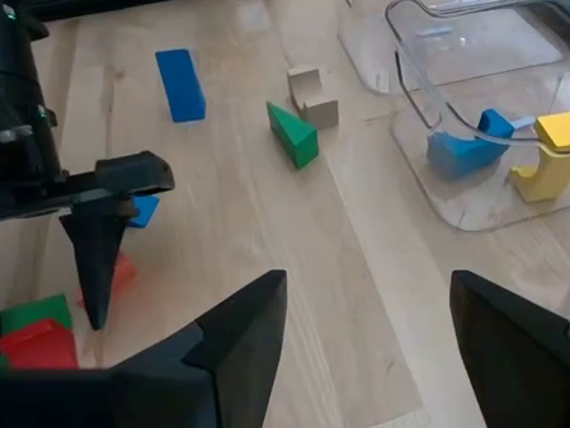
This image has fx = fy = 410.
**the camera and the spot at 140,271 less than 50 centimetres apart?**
Yes.

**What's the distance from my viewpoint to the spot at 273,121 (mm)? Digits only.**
372

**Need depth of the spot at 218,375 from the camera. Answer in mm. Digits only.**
62

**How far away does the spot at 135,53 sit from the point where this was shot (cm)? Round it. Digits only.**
49

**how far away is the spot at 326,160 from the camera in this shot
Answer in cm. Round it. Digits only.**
36

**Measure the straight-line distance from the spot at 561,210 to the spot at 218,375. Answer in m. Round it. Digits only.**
0.33

